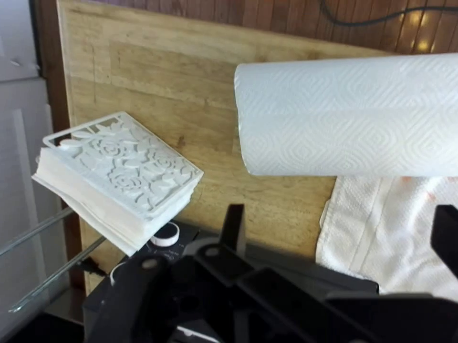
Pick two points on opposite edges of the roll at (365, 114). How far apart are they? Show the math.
Actual span ~ 13.4 cm
Opposite edges: (363, 58), (368, 174)
Apparent span = sqrt((368 - 363)**2 + (174 - 58)**2) = 116 px
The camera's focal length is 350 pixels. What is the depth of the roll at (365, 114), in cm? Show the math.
Distance = focal length * actual span / apparent span = 350 * 13.4 / 116 = 40.4 cm
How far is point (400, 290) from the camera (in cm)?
51.8
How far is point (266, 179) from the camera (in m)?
0.525
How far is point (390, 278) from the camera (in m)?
0.516
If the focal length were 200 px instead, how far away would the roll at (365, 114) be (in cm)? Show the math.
Distance = focal length * actual span / apparent span = 200 * 13.4 / 116 = 23.1 cm
